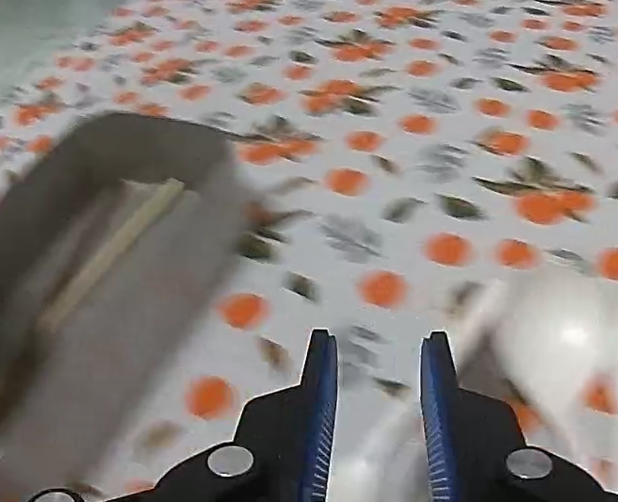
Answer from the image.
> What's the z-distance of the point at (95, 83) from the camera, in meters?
Looks like 0.484 meters.
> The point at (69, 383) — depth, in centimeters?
Estimated at 21.1 centimeters.
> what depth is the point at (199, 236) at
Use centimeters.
I'd say 27.0 centimeters.
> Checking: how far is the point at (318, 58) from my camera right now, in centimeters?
Depth: 44.7 centimeters.
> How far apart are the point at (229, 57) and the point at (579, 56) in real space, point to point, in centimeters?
It comes to 29.0 centimeters.
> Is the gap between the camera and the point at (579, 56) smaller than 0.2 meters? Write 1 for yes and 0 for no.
0
